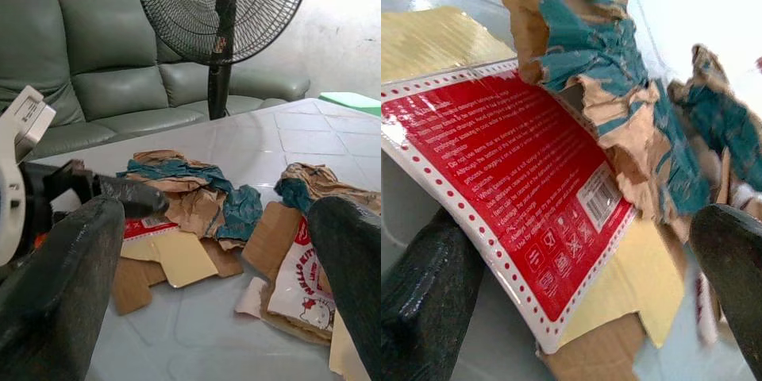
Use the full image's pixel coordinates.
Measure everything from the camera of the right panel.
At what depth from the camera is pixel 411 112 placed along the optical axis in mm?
85

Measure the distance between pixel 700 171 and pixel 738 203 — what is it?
0.188 feet

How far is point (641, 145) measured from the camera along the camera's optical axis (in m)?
0.129

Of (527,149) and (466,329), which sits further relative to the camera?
(527,149)

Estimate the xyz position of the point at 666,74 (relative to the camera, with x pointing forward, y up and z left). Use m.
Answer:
(0.269, 0.096, -0.079)

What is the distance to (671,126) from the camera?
0.196 m

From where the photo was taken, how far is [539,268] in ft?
0.292

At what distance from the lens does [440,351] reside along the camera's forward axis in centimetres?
6.6

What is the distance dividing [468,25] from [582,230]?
3.57 inches

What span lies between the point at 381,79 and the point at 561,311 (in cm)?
8.1

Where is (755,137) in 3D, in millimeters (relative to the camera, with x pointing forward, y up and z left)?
(216, 35, -124)

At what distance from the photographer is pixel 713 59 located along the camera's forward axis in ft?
0.805

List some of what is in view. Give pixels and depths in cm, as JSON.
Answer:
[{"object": "red printed packet", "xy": [522, 182], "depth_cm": 9.7}]

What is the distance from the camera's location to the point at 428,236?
0.230 ft

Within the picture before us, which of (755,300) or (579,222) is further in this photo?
(579,222)

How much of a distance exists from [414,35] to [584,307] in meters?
0.105

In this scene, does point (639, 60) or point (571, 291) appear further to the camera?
point (639, 60)

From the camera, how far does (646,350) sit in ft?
0.430
